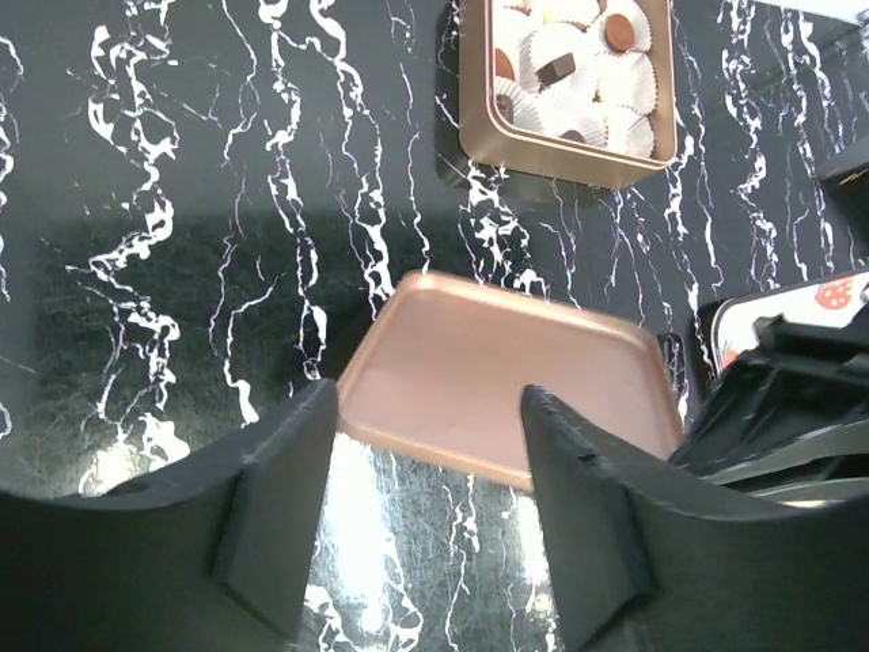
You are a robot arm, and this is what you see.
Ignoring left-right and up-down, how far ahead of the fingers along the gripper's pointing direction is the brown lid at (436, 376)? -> 8.8cm
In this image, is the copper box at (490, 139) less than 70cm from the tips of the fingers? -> yes
